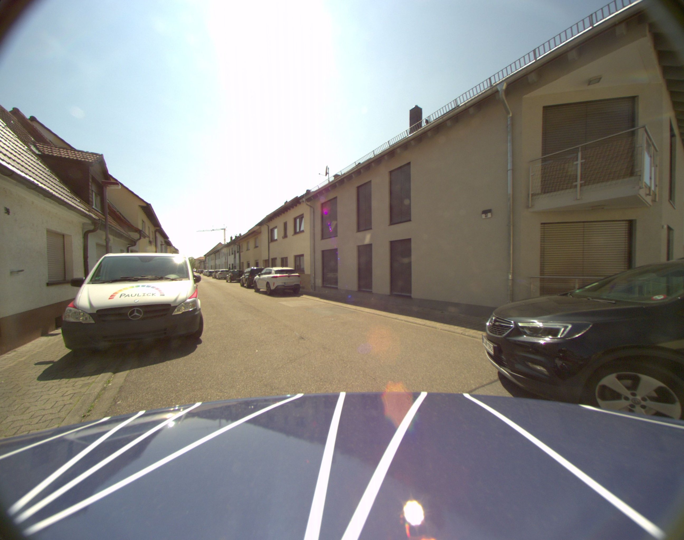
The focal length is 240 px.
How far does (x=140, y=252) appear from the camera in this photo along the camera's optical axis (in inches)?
683

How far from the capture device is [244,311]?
29.3 feet

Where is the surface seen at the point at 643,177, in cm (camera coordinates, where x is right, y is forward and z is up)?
(558, 447, 177)

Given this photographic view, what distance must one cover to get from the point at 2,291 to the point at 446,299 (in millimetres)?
10097

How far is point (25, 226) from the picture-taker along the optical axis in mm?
5012

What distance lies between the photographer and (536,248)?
5.91 meters

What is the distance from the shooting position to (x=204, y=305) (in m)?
10.6

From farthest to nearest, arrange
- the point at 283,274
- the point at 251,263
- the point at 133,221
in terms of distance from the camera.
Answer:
1. the point at 251,263
2. the point at 133,221
3. the point at 283,274

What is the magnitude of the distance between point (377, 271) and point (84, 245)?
1019 cm

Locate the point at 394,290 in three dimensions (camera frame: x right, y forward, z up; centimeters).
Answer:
(207, 963, -70)

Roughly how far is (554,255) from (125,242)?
1723cm

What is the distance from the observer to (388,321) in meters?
7.26

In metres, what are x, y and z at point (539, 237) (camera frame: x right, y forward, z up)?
(4.80, 5.88, 0.86)

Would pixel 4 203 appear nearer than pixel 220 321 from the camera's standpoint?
Yes

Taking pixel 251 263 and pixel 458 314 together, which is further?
pixel 251 263

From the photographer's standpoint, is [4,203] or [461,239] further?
[461,239]

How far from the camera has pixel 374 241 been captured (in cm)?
1060

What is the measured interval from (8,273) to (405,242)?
9835 millimetres

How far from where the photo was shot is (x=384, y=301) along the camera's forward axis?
33.3ft

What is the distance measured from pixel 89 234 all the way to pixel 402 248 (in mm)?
10616

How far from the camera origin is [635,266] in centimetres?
563

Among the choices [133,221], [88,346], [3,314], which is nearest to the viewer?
[88,346]

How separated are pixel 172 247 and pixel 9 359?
43.6 metres
